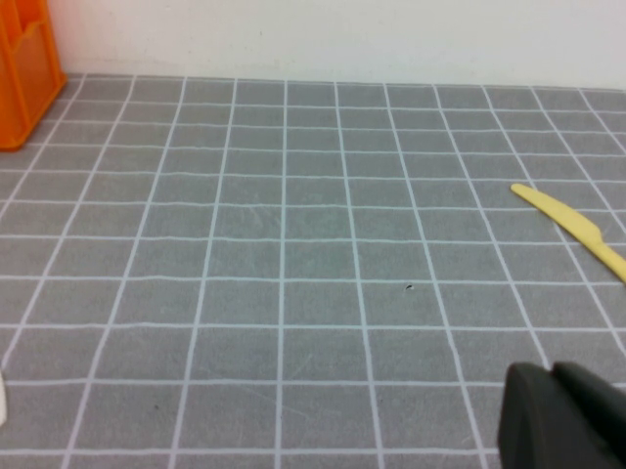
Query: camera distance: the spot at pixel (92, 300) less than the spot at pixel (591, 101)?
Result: yes
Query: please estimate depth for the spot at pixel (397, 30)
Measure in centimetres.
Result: It's 55.1 centimetres away.
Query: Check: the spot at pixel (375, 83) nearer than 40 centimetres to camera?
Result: no
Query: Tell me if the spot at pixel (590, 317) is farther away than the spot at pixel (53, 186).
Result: no
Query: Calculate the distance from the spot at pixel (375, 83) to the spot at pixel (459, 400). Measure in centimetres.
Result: approx 36.9 centimetres
